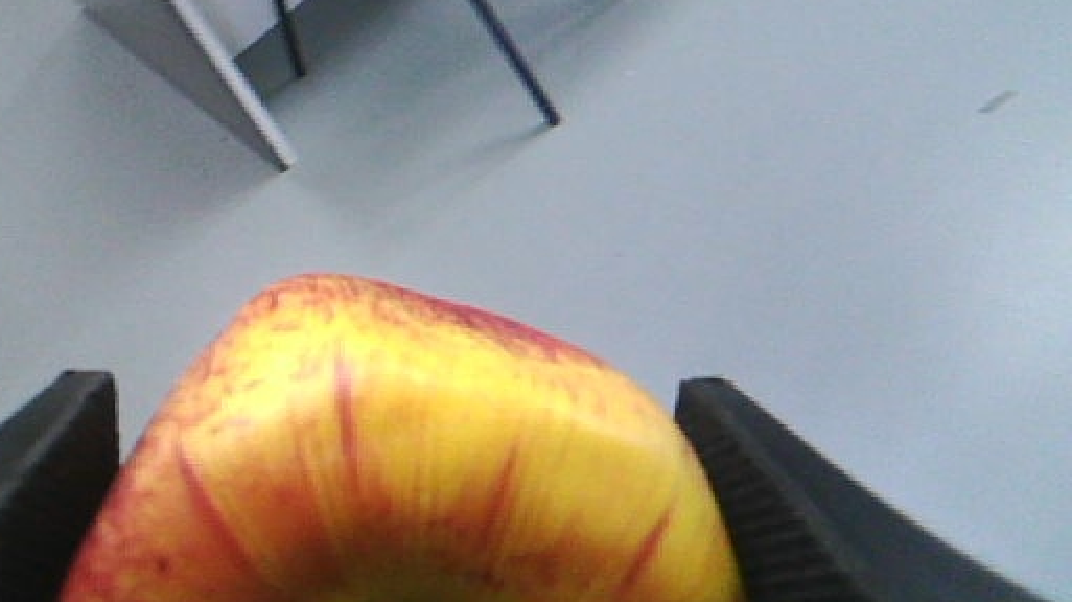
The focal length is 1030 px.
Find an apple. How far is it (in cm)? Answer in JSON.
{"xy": [395, 506], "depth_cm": 9.2}
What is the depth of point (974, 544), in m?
1.005
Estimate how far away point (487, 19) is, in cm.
145.1
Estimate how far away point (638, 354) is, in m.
1.254
